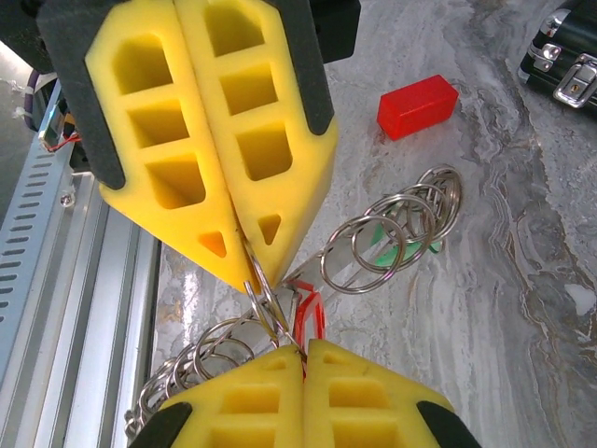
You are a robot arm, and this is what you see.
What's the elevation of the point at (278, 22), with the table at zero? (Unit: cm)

20.4

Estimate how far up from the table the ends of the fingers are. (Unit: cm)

14.8

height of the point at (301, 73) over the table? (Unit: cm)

19.8

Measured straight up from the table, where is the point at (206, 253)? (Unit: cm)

17.8

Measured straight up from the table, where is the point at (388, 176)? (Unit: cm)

0.0

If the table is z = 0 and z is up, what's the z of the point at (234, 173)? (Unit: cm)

18.7

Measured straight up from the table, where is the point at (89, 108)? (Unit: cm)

19.8

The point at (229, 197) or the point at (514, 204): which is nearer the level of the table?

point at (514, 204)

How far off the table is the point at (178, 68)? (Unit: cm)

20.1

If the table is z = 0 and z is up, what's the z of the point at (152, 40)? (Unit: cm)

20.4

